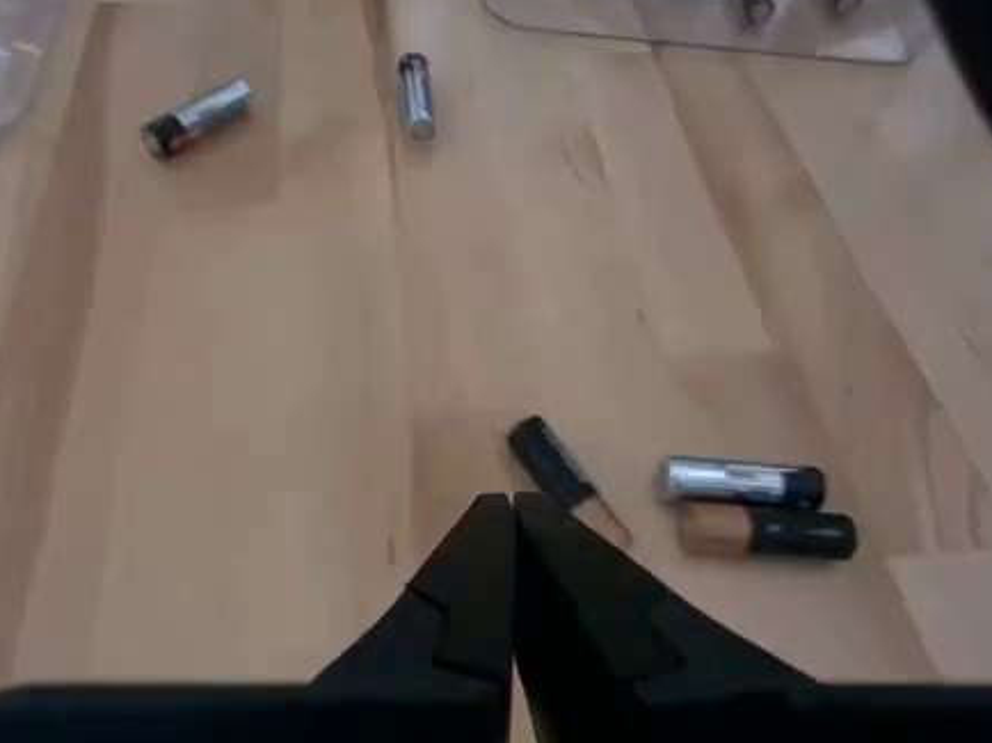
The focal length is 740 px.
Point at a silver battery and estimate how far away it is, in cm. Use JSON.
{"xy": [206, 115], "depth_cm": 30.7}
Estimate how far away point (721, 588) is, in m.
0.215
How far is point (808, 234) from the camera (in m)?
0.303
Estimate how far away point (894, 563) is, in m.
0.223
